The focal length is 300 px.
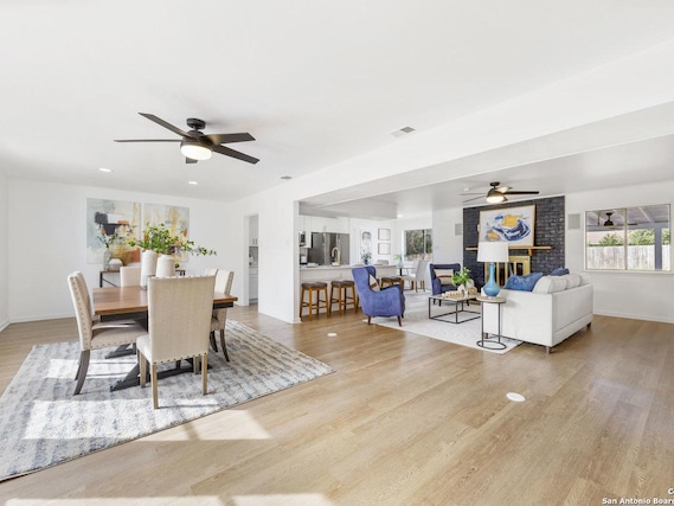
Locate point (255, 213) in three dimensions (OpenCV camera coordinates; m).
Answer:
(-1.73, -0.84, 6.65)

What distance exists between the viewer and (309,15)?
169cm

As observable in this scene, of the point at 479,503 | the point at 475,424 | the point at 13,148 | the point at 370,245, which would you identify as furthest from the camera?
the point at 370,245

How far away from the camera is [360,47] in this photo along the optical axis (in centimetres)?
193

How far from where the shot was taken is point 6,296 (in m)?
5.33

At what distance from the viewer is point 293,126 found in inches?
122

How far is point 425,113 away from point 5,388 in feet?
14.6

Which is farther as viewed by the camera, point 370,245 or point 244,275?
point 370,245

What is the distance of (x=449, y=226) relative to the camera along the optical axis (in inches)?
329

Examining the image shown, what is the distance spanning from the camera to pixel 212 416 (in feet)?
7.63

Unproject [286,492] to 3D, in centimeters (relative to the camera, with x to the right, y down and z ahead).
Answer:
(-25, 122, 156)

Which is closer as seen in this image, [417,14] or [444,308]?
[417,14]

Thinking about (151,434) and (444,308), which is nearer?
(151,434)

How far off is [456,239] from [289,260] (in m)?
4.97

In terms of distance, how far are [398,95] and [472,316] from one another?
4.46 m

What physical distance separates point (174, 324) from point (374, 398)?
1.73 meters

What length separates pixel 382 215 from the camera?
8.34 m

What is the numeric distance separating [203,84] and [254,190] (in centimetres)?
380

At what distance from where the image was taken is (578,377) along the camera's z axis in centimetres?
282

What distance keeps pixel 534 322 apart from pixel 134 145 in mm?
5240

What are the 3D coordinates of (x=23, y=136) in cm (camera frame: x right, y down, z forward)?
(-341, -127, 351)

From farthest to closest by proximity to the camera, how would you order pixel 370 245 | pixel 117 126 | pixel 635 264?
1. pixel 370 245
2. pixel 635 264
3. pixel 117 126

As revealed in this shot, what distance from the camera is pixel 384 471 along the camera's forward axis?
168 cm
